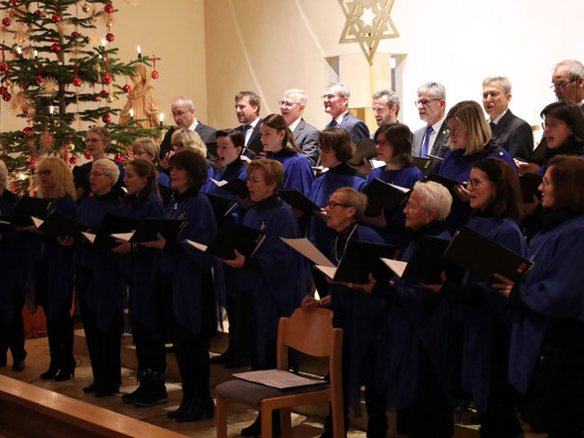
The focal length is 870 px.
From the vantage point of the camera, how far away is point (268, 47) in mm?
10904

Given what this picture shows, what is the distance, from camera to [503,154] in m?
4.52

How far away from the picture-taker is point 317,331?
418 cm

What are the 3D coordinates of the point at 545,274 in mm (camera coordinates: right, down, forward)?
(1013, 222, 3461)

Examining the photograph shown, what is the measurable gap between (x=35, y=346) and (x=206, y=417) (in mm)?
3040

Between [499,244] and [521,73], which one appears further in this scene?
[521,73]

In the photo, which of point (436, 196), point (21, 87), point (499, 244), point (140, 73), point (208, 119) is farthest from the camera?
point (208, 119)

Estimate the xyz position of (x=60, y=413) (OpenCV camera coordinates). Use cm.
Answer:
(-80, 68, 300)

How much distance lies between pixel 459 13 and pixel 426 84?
310 cm

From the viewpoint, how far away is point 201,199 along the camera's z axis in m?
5.14

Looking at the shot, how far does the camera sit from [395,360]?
4.02 m

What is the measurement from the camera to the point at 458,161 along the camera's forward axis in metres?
4.64

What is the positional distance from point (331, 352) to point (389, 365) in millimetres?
286

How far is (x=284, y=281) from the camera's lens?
15.9ft

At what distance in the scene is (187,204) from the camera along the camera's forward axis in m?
5.14

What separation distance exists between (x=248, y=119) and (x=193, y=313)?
2.51 m

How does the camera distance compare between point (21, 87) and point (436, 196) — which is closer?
point (436, 196)

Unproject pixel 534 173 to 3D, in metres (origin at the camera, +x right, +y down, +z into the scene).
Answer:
(1.19, -0.22, 4.27)

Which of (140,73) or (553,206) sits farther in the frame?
(140,73)

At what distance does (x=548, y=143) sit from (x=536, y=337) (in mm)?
1251

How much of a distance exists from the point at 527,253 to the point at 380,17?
5684mm

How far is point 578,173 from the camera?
11.3 feet

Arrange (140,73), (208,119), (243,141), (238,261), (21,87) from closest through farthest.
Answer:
(238,261) < (243,141) < (21,87) < (140,73) < (208,119)
